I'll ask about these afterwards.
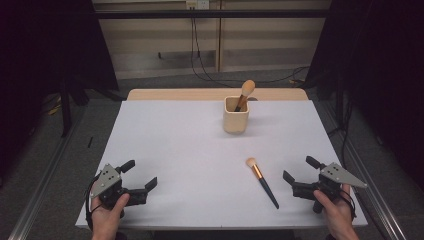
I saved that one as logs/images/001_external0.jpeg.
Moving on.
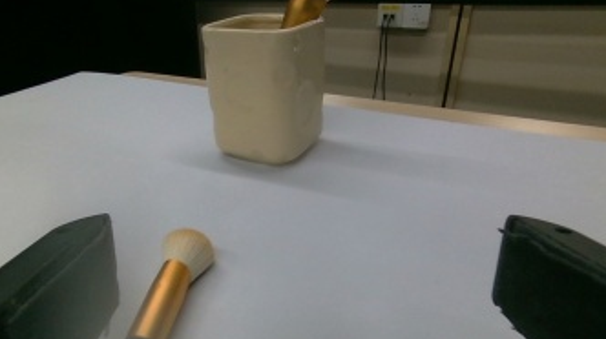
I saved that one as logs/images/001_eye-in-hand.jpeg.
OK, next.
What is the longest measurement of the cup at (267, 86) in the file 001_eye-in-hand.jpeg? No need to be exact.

About 134 millimetres

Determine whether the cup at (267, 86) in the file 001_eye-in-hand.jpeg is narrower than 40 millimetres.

No

